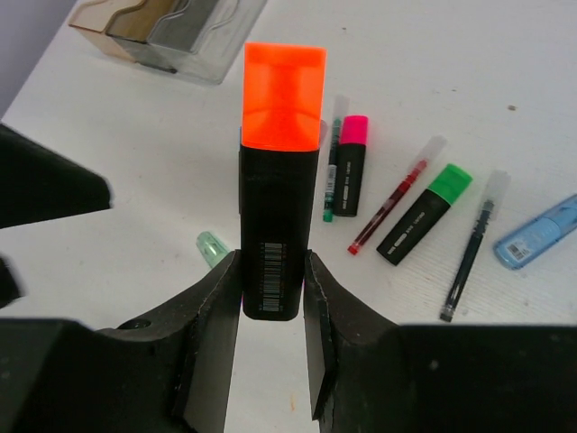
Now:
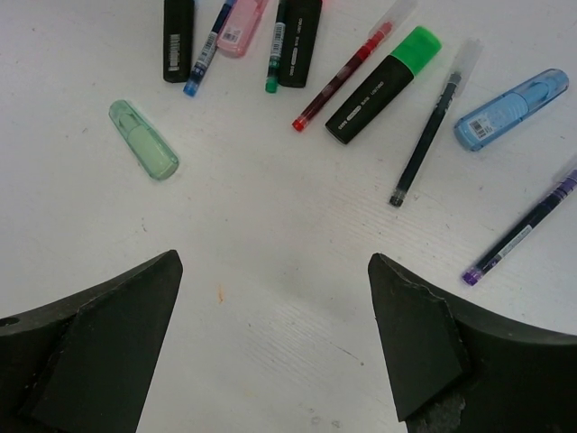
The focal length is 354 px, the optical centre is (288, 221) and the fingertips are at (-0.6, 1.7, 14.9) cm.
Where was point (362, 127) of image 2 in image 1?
[408, 251]
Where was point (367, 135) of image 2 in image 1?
[413, 257]
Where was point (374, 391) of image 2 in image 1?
out of view
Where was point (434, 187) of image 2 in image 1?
[480, 303]
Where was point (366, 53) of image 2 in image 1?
[406, 187]
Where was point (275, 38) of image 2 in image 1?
[328, 177]
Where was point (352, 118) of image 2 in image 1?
[399, 244]
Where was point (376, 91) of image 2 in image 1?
[418, 220]
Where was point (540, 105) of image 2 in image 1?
[572, 228]
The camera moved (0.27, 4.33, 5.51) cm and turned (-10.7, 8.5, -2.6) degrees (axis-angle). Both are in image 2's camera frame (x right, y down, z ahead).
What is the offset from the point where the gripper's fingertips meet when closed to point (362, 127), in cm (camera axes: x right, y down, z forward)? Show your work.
Same point in image 1: (408, 251)
Lens distortion: small
Corrected for the turn = (408, 251) rotated by (10.7, -8.5, 2.6) degrees = (352, 189)
Shift in y = 189 - 127 = 62 px
Pixels from centre = 189 - 221 = -32 px
Depth = (focal length × move down - pixels from centre × move ahead) / shift = (354 × 4.33 - (-32) × 5.51) / 62 = (1532.82 - (-176.32)) / 62 = 1709.14 / 62 = 27.6 cm
Right of the camera = (x - centre x) × depth / focal length = (362 - 288) × 27.6 / 354 = 5.8 cm
Down from the camera = (y - centre y) × depth / focal length = (127 - 221) × 27.6 / 354 = -7.3 cm
From the fingertips = (right, down, depth) - fingertips = (5.8, -7.3, 27.6) - (-0.6, 1.7, 14.9) = (6.4, -9.0, 12.7) cm
If I closed now, would that point be between the fingertips? no
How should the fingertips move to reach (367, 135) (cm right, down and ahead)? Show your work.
Same point in image 1: (413, 257)
Lens distortion: small
Corrected for the turn = (413, 257) rotated by (10.7, -8.5, 2.6) degrees = (356, 195)
Shift in y = 195 - 135 = 60 px
Pixels from centre = 195 - 221 = -26 px
Depth = (focal length × move down - pixels from centre × move ahead) / shift = (354 × 4.33 - (-26) × 5.51) / 60 = (1532.82 - (-143.26)) / 60 = 1676.08 / 60 = 27.9 cm
Right of the camera = (x - centre x) × depth / focal length = (367 - 288) × 27.9 / 354 = 6.2 cm
Down from the camera = (y - centre y) × depth / focal length = (135 - 221) × 27.9 / 354 = -6.8 cm
From the fingertips = (right, down, depth) - fingertips = (6.2, -6.8, 27.9) - (-0.6, 1.7, 14.9) = (6.8, -8.5, 13.0) cm
If I closed now, would that point be between the fingertips? no
